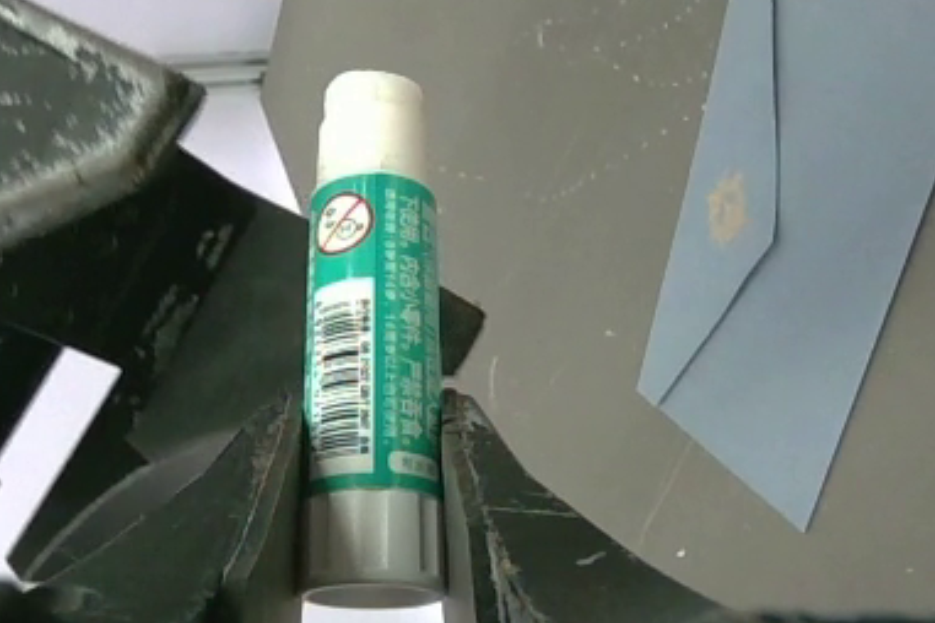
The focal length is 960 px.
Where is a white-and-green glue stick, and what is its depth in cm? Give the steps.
Position in the image: (374, 310)
Edge pixels: (307, 337), (440, 337)
Size in pixels = 440 - 307 = 133 px
Actual size ≈ 1.9 cm
Distance = focal length · actual size / size in pixels = 960 · 1.9 / 133 = 13.7 cm
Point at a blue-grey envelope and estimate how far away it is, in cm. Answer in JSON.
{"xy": [823, 199], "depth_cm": 35.8}
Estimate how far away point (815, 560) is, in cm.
38.7
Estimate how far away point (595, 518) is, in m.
0.533
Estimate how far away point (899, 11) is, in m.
0.317
